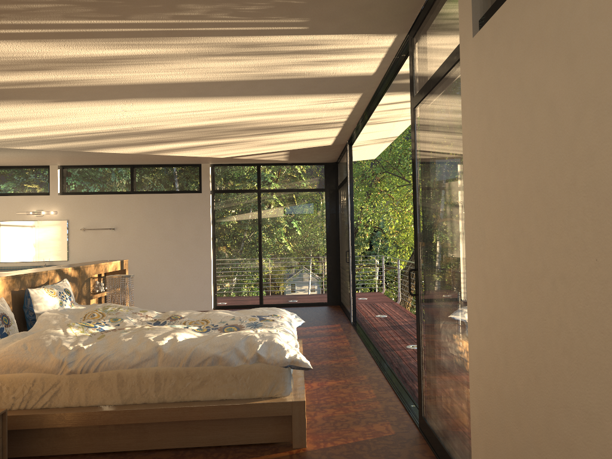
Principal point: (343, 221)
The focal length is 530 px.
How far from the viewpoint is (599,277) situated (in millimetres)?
1246

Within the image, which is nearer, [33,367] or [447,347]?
[447,347]

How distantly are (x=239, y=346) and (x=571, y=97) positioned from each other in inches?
95.4

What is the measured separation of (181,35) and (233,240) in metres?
6.51

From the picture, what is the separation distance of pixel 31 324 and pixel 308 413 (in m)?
2.16

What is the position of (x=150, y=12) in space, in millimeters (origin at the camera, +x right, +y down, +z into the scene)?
(-886, -965, 2441)

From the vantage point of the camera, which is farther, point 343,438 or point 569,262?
point 343,438

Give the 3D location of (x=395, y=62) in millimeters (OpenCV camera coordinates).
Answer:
(388, -1175, 3898)

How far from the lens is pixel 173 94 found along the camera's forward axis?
3.72m

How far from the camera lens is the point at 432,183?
9.38ft

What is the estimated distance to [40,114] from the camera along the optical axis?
364cm

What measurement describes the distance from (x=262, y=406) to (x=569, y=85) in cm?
241

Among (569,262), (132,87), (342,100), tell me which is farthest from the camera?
(342,100)

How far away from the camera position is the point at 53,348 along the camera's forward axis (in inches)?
122

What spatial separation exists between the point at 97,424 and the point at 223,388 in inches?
27.5

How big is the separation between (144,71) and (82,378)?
1829mm

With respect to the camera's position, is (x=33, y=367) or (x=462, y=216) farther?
(x=33, y=367)

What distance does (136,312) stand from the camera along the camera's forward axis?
4.16 meters

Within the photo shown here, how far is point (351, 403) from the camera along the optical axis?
382 centimetres

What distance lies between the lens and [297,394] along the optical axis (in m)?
3.15

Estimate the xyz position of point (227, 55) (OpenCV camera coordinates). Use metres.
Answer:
(-0.69, -0.99, 3.16)

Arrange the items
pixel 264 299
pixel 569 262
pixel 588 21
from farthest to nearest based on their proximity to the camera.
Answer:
pixel 264 299, pixel 569 262, pixel 588 21

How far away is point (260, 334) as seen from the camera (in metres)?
3.28
